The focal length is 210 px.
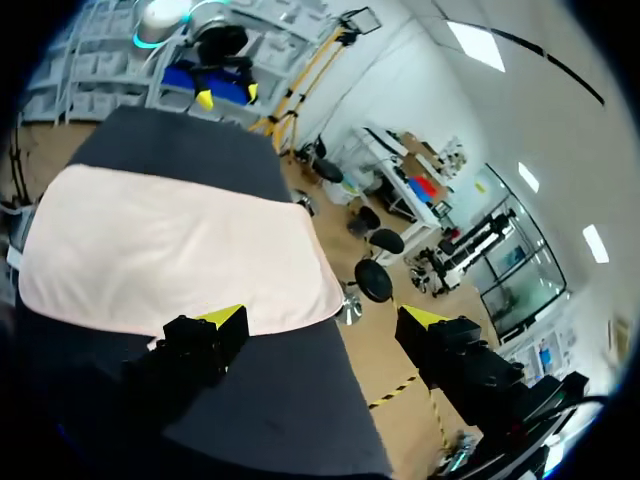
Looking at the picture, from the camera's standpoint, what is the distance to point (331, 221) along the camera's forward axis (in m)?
2.079

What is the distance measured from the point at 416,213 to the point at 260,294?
1559 millimetres

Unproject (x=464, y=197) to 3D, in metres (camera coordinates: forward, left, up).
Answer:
(4.303, -3.438, 0.977)

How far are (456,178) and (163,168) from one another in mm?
5083

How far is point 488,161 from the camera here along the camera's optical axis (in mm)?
3764

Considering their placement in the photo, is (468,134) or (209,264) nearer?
(209,264)

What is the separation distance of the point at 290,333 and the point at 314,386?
0.109 metres

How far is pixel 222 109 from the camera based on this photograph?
1638 millimetres

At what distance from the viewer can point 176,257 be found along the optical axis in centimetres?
30.1

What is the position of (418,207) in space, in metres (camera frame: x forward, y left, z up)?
(1.651, -0.793, 0.252)

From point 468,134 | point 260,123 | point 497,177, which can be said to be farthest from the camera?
point 497,177

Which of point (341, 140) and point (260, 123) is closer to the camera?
point (260, 123)

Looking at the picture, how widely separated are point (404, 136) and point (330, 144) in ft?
3.766

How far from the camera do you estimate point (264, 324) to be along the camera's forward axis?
32.7cm

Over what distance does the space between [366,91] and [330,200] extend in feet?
4.647

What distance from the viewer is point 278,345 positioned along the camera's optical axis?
32.2cm

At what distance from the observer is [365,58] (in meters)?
1.662

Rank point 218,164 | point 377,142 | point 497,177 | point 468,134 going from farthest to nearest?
point 497,177
point 468,134
point 377,142
point 218,164

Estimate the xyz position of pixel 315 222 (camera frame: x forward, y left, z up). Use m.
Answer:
(1.922, 0.084, 0.135)

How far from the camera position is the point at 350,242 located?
203.9 centimetres

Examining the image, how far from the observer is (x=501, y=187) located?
3.516 meters

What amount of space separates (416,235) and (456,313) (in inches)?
66.92

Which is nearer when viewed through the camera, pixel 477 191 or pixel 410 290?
pixel 410 290
